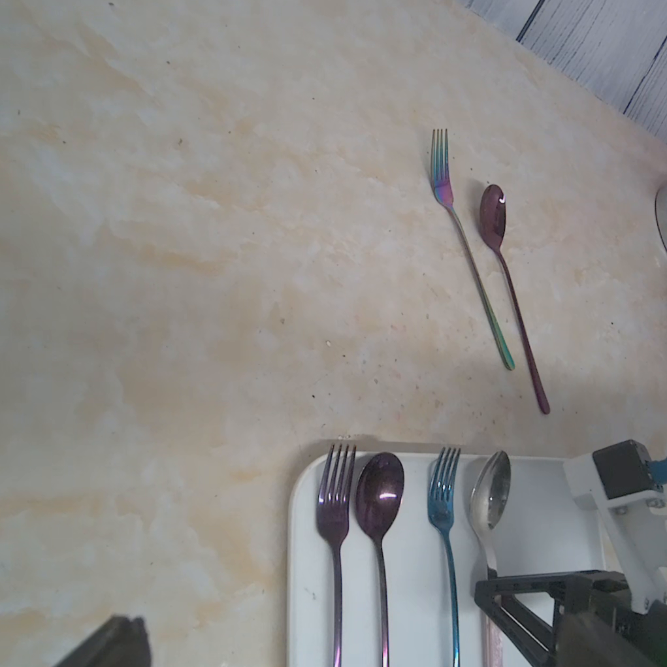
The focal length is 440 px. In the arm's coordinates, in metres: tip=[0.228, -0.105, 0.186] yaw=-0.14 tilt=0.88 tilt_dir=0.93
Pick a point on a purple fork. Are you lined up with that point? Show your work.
Purple fork: at (339, 468)
Where the gripper would land if lowered straight down: (173, 544)
Error right in the image ~ 0.096 m
Error up in the image ~ 0.039 m
Image right, in the arm's axes = (cos(yaw), sin(yaw)) = (cos(-0.14), sin(-0.14)) = (0.990, -0.140)
Image up, in the arm's axes = (-sin(yaw), cos(yaw)) = (0.140, 0.990)
Move = error right * image right + error up * image up = 0.096 * (0.990, -0.140) + 0.039 * (0.140, 0.990) = (0.101, 0.025) m
Target = tip + move = (0.228, -0.105) + (0.101, 0.025) = (0.329, -0.080) m
Length of the move = sqrt(0.101**2 + 0.025**2) = 0.104 m
Lined up (within 0.02 m)? 0.104 >= 0.02, so no
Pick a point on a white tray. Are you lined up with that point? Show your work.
White tray: at (548, 534)
Where the gripper would land if lowered straight down: (173, 544)
Error right in the image ~ 0.302 m
Error up in the image ~ -0.006 m, after correcting for the viewing angle (in raw pixels, the point is above the landing spot)
Image right, in the arm's axes = (cos(yaw), sin(yaw)) = (cos(-0.14), sin(-0.14)) = (0.990, -0.140)
Image up, in the arm's axes = (-sin(yaw), cos(yaw)) = (0.140, 0.990)
Move = error right * image right + error up * image up = 0.302 * (0.990, -0.140) + (-0.006) * (0.140, 0.990) = (0.298, -0.048) m
Target = tip + move = (0.228, -0.105) + (0.298, -0.048) = (0.526, -0.153) m
Length of the move = sqrt(0.298**2 + (-0.048)**2) = 0.302 m
Lined up (within 0.02 m)? 0.302 >= 0.02, so no
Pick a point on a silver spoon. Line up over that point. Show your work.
Silver spoon: at (491, 490)
Where the gripper would land if lowered straight down: (173, 544)
Error right in the image ~ 0.222 m
Error up in the image ~ 0.026 m
Image right, in the arm's axes = (cos(yaw), sin(yaw)) = (cos(-0.14), sin(-0.14)) = (0.990, -0.140)
Image up, in the arm's axes = (-sin(yaw), cos(yaw)) = (0.140, 0.990)
Move = error right * image right + error up * image up = 0.222 * (0.990, -0.140) + 0.026 * (0.140, 0.990) = (0.223, -0.005) m
Target = tip + move = (0.228, -0.105) + (0.223, -0.005) = (0.451, -0.110) m
Length of the move = sqrt(0.223**2 + (-0.005)**2) = 0.223 m
Already lined up (within 0.02 m)? 0.223 >= 0.02, so no
